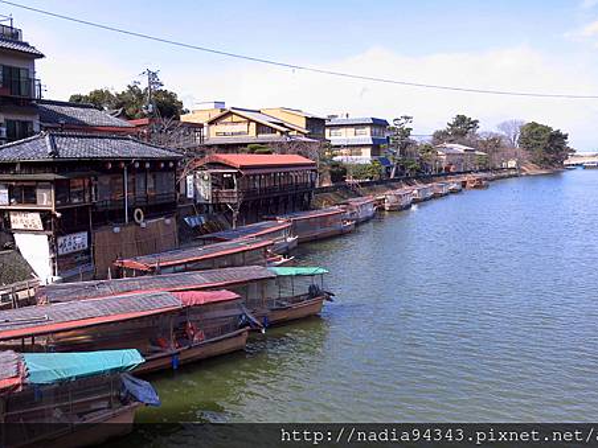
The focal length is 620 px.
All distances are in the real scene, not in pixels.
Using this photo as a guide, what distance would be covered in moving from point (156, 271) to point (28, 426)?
12.9 metres

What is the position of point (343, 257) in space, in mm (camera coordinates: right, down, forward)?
(3100, 2328, 43611)

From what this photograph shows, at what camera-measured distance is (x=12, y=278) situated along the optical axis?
81.9 feet

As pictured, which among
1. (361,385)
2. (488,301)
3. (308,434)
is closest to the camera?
(308,434)

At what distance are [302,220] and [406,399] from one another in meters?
30.9

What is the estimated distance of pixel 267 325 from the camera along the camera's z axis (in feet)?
84.1

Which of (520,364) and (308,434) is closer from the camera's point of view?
(308,434)

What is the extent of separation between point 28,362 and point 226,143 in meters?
58.8

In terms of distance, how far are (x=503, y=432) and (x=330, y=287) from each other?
17.1 meters

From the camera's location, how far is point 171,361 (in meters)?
20.0

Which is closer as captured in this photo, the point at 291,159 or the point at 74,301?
the point at 74,301

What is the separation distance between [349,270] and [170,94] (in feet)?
144

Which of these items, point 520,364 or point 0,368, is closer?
point 0,368

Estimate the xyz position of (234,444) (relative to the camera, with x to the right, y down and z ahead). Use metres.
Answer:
(-1.72, 5.92, 16.41)

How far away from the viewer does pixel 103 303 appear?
1927 cm

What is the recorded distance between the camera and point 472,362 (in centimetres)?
2243

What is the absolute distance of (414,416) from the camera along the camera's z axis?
1819 cm

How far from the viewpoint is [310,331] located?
26.1 metres

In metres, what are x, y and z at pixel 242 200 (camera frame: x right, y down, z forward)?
(-4.24, -1.79, 46.14)

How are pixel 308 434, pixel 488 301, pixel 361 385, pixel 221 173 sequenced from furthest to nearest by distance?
pixel 221 173
pixel 488 301
pixel 361 385
pixel 308 434

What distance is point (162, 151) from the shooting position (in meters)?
33.7

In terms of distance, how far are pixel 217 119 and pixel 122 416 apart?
65.8 m

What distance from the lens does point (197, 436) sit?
16784mm
